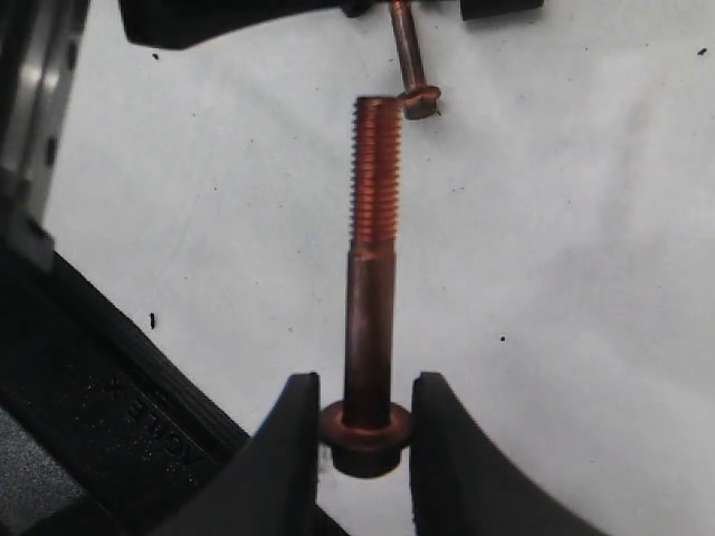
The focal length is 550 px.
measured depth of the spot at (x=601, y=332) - 23.9 cm
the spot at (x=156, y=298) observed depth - 28.8 cm
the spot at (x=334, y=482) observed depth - 27.2 cm
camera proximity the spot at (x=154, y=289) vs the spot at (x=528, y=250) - The spot at (x=528, y=250)
